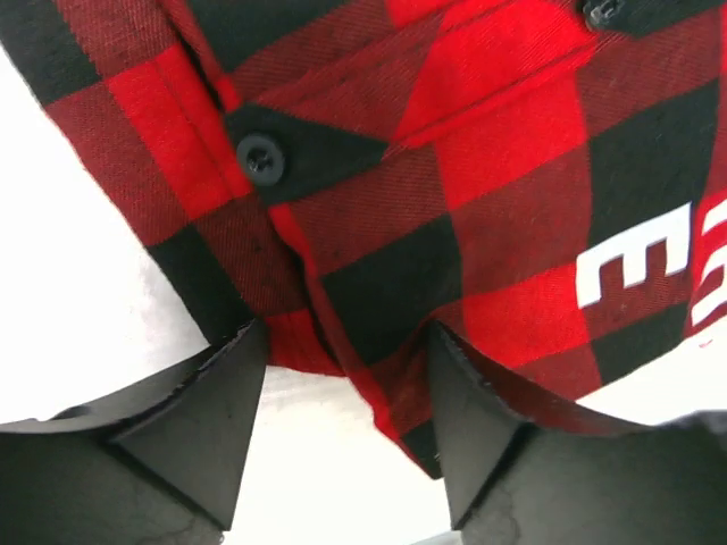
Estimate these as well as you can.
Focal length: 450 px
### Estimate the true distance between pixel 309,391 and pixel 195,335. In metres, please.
Close to 0.048 m.

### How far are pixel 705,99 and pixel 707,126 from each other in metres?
Straight line: 0.009 m.

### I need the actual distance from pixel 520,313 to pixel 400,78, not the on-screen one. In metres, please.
That's roughly 0.089 m.

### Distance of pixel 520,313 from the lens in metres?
Roughly 0.156 m from the viewpoint.

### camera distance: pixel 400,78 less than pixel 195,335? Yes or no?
yes

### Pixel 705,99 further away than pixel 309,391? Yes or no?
no

